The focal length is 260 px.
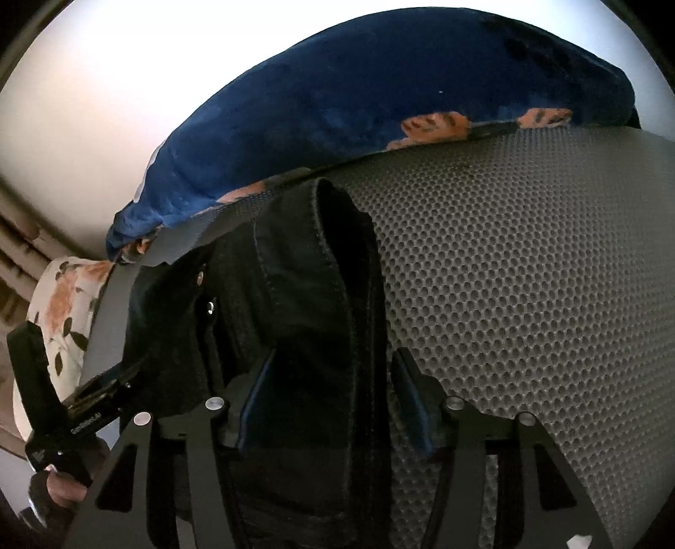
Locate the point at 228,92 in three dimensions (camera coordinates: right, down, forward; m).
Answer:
(-0.094, -0.170, 0.167)

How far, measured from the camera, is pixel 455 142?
16.4cm

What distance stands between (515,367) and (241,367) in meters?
0.131

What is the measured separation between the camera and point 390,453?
95mm

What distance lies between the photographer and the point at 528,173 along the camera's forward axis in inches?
4.95

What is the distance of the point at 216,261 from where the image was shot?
14.9cm

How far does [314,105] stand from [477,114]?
117 millimetres

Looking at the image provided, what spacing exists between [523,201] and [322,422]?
6.32 inches

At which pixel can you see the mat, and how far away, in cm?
(527,274), 10.4 cm

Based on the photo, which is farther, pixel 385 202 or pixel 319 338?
pixel 385 202

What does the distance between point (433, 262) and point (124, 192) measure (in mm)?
573

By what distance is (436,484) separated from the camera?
80mm

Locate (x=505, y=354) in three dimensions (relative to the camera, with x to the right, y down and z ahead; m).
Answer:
(0.076, 0.030, 0.095)

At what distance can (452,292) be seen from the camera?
11.9 cm

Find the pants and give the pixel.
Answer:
[295, 295]

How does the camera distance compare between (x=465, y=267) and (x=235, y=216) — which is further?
(x=235, y=216)

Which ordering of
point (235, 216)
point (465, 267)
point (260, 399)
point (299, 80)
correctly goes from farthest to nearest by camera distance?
point (235, 216) > point (299, 80) > point (465, 267) > point (260, 399)

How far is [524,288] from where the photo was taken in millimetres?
103

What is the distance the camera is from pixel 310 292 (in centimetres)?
10.3
